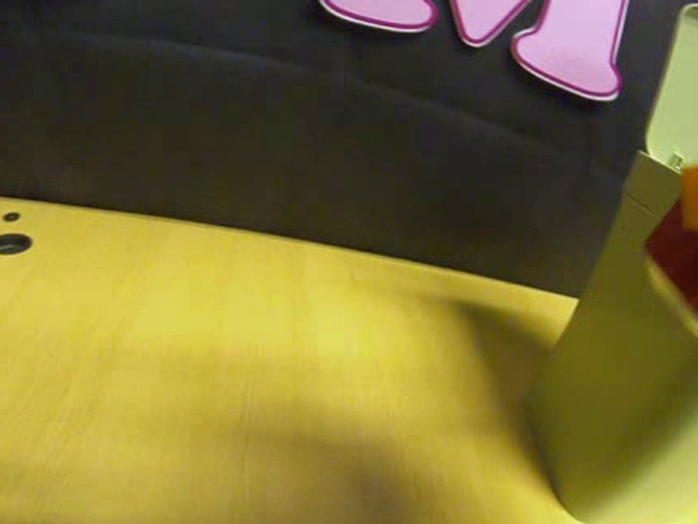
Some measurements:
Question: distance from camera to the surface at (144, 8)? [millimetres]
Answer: 435 mm.

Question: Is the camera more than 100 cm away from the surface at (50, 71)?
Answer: No.

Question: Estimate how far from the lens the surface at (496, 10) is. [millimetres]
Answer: 481 mm.

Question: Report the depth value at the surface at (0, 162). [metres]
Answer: 0.514 m.

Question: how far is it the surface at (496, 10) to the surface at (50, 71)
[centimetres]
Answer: 47.6 cm.

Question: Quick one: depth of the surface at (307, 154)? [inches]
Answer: 22.6 in.

